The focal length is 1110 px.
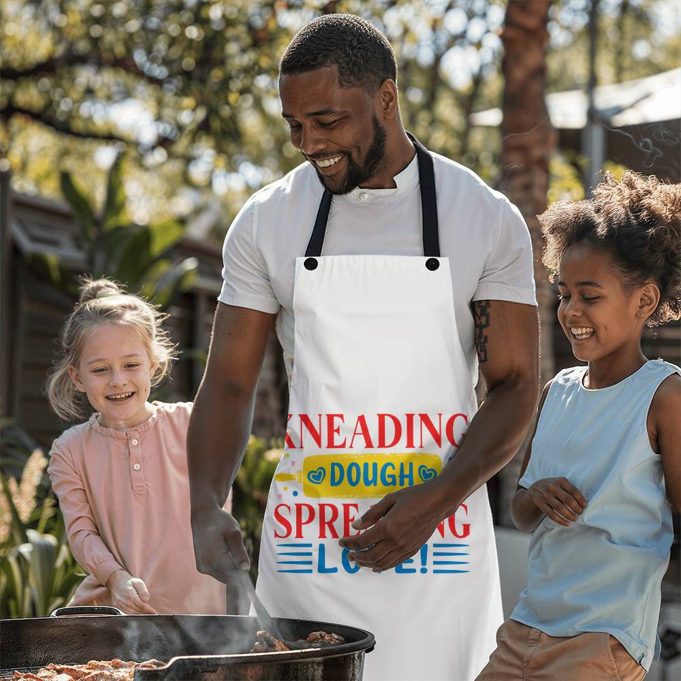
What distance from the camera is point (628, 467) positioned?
2219 mm

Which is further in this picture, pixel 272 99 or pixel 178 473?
pixel 272 99

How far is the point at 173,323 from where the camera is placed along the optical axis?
8.73 metres

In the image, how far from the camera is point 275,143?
40.3ft

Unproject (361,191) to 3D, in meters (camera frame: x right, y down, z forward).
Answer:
(0.05, -0.32, 2.39)

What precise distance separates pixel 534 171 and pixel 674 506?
12.6ft

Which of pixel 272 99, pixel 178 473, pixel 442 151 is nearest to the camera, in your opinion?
pixel 178 473

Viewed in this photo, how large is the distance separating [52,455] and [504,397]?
4.36 ft

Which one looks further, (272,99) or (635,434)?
(272,99)

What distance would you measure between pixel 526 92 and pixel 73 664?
4.63 m

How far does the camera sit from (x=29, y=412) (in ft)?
26.0

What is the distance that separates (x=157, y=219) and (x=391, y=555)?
16305mm

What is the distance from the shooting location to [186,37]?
286 inches

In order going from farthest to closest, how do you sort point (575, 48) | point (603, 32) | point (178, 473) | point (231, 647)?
point (575, 48), point (603, 32), point (178, 473), point (231, 647)

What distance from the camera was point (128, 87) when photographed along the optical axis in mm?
11891

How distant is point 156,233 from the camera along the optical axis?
21.5 ft

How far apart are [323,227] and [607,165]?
16.0 ft

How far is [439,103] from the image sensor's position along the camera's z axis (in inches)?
707

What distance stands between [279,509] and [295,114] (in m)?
0.83

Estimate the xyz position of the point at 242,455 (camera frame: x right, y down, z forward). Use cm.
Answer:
(-21, 25, 239)

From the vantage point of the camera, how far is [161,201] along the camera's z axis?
1941 cm

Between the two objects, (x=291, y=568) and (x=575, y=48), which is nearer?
(x=291, y=568)

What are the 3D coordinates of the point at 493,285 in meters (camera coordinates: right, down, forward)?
(0.32, -0.11, 2.32)
